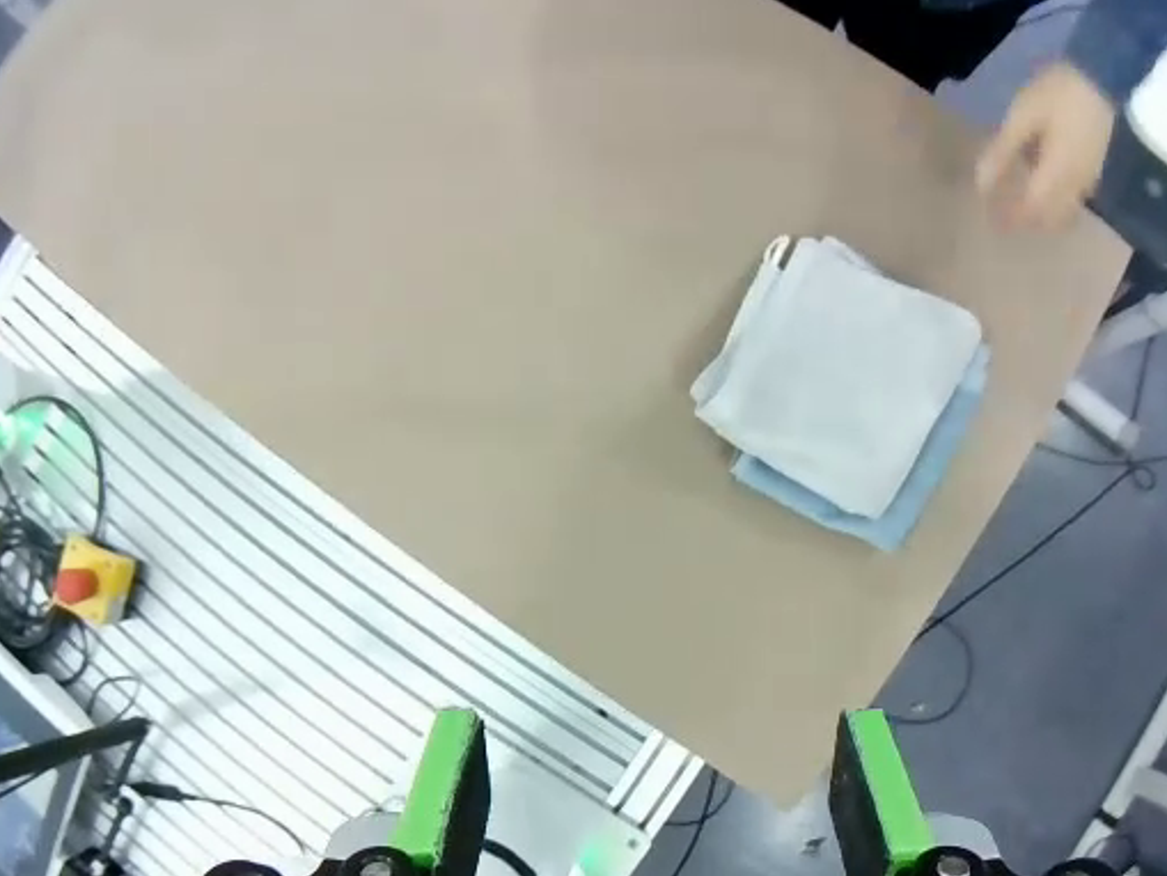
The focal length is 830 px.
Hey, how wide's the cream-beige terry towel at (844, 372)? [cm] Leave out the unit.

18

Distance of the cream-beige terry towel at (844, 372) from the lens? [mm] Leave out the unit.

642

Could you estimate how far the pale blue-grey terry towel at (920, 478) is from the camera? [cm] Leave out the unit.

63

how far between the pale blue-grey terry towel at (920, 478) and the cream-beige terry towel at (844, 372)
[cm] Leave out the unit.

10

